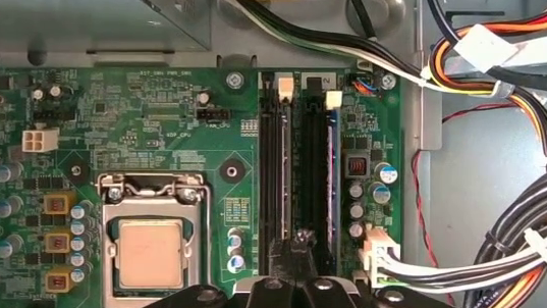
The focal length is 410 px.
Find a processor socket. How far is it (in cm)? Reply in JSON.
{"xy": [152, 252], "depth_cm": 18.6}
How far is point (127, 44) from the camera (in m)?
0.18
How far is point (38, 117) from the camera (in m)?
0.19
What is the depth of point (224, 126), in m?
0.19
